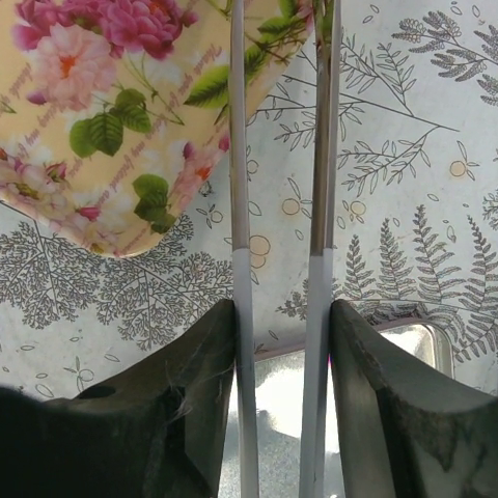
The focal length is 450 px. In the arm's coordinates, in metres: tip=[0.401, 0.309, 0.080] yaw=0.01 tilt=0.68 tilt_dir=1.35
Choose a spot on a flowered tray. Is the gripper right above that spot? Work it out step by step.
Flowered tray: pixel (61, 98)
Spot straight below the gripper: (255, 260)
Error right in the picture ≈ -0.079 m
Error up in the picture ≈ 0.074 m
Picture right, in the arm's axes = (cos(yaw), sin(yaw)) = (cos(0.01), sin(0.01)) = (1.000, 0.010)
Picture up, in the arm's axes = (-sin(yaw), cos(yaw)) = (-0.010, 1.000)
Move = error right × picture right + error up × picture up = -0.079 × (1.000, 0.010) + 0.074 × (-0.010, 1.000) = (-0.080, 0.073) m
Goal = tip + move = (0.401, 0.309) + (-0.080, 0.073) = (0.321, 0.382) m
Length of the move = √((-0.080)² + 0.073²) = 0.108 m
Lined up (within 0.02 m)? 0.108 ≥ 0.02, so no
